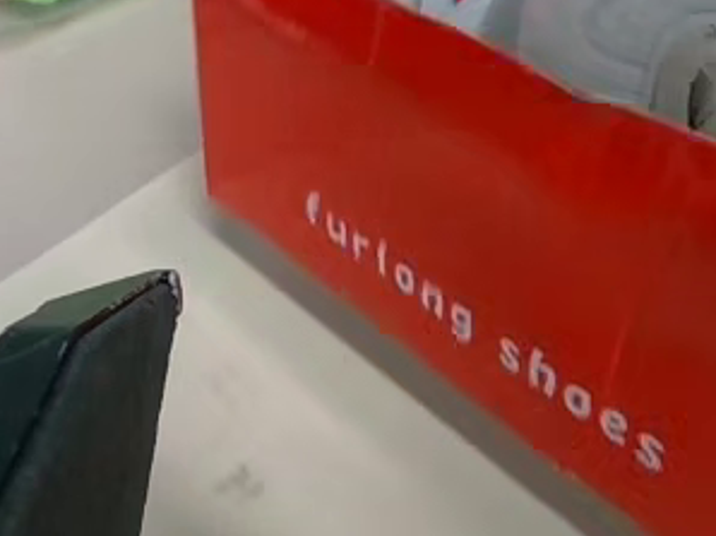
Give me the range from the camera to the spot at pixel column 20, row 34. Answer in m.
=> 0.395 m
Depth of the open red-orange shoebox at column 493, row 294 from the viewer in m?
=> 0.196 m
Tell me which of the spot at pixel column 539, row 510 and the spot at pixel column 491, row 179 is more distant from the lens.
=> the spot at pixel column 539, row 510
